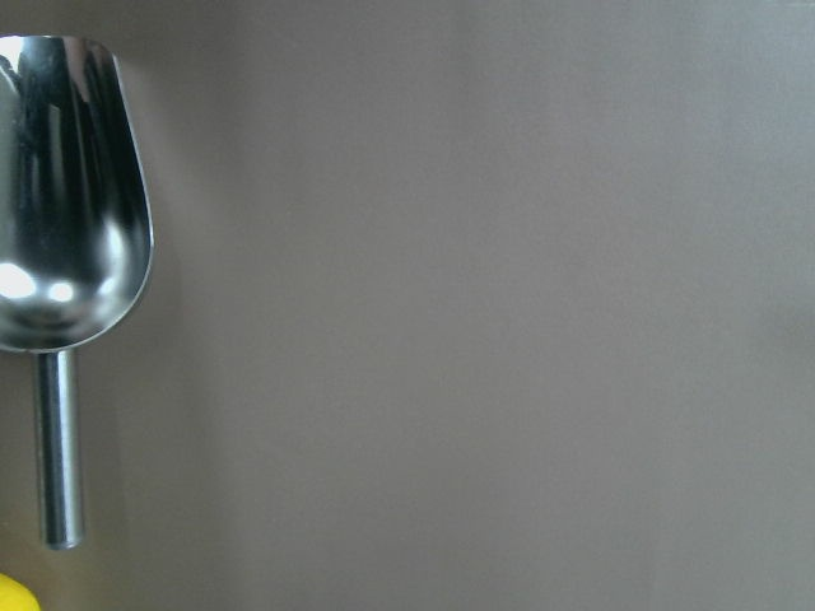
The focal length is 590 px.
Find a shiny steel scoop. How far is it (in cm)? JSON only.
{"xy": [74, 215], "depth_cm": 27.8}
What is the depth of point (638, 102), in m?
0.329
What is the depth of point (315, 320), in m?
0.334
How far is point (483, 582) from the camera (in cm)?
38.4
